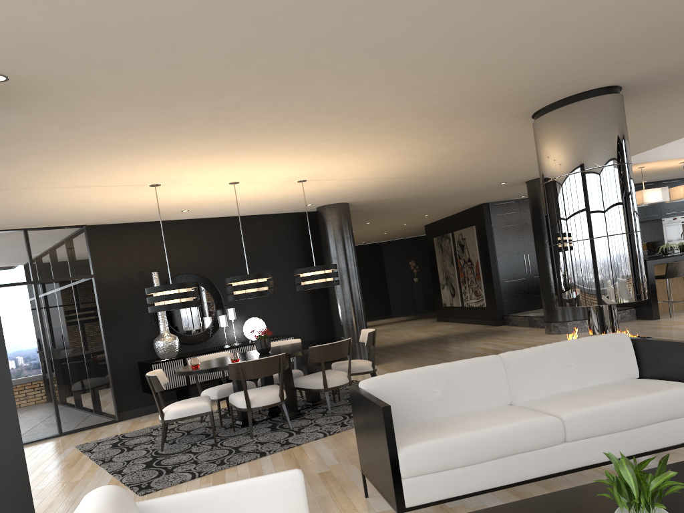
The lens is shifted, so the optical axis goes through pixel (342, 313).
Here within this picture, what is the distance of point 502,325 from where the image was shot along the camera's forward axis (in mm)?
13052

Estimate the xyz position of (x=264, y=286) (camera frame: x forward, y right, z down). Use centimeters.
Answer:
(653, -86, -30)

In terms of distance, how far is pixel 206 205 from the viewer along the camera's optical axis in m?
7.90

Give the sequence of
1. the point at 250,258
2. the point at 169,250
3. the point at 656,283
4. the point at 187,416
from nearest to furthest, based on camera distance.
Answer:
the point at 187,416, the point at 169,250, the point at 250,258, the point at 656,283

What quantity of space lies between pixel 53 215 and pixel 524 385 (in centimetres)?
582

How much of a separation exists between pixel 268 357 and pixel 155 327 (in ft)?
10.6

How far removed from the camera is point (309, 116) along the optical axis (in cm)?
457

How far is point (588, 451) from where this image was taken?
3318mm

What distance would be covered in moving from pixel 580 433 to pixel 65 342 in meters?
6.76

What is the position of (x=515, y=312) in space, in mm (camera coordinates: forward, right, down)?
(13132, 3860, -16)

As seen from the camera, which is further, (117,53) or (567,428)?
(567,428)

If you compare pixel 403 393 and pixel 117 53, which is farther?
pixel 403 393

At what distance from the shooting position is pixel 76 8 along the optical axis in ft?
8.23

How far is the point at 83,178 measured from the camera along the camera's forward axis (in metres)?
5.46

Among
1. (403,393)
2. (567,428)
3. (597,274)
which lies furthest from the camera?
(597,274)

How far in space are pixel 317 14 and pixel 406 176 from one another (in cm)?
517

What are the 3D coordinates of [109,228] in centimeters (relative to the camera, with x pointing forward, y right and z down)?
(821, -323, -117)

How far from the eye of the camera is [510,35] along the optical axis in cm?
353

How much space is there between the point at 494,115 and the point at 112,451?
5.13 meters

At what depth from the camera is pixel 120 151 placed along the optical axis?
4765mm

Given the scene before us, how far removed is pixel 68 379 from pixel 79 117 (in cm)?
492

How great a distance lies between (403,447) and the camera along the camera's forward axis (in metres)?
3.14

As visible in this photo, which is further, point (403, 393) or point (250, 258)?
point (250, 258)
